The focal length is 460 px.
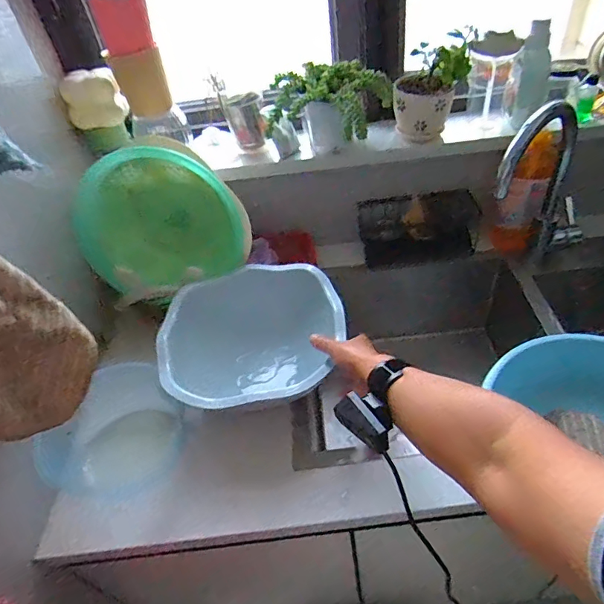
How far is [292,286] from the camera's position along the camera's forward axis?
0.739 metres

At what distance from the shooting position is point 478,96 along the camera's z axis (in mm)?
799

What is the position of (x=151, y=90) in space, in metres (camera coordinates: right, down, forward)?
(-0.250, -0.357, 0.801)

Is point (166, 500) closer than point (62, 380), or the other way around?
point (62, 380)

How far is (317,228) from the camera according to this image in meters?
1.006

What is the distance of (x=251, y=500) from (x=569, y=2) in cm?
210.9

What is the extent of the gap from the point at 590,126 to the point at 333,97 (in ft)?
1.731

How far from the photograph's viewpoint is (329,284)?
0.734m

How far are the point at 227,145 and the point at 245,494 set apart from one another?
0.607 meters

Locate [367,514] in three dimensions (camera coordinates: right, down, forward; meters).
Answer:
(0.091, 0.286, 0.605)

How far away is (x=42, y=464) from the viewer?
63.2 centimetres

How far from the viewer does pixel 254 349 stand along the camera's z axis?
2.492ft

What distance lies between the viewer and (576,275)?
0.862 meters

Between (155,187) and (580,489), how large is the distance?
0.782 meters

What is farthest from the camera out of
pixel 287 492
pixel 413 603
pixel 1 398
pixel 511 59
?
pixel 413 603

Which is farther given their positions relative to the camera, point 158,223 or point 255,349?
point 158,223

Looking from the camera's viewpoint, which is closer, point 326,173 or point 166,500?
point 166,500

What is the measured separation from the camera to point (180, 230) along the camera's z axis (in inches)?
35.03

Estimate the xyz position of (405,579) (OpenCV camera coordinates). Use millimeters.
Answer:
(196, 521, 837)

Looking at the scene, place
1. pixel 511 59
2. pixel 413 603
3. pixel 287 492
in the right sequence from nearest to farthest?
1. pixel 287 492
2. pixel 511 59
3. pixel 413 603

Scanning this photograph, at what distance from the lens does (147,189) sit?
0.840 metres

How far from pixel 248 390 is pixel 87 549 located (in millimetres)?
298

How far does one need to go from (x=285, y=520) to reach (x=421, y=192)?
2.032ft
